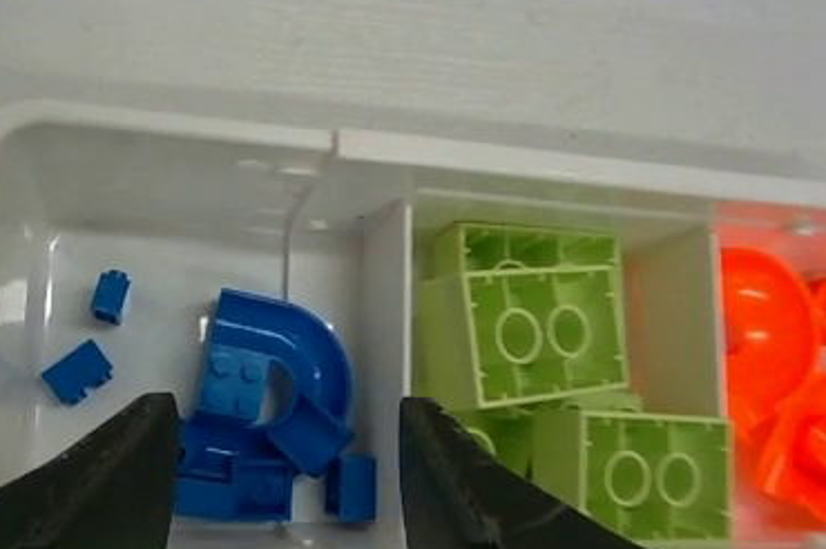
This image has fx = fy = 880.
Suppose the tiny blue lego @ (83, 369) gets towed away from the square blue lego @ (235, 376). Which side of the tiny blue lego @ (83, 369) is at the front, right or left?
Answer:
Left
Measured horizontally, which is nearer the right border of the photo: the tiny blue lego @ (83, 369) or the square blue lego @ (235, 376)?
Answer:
The square blue lego
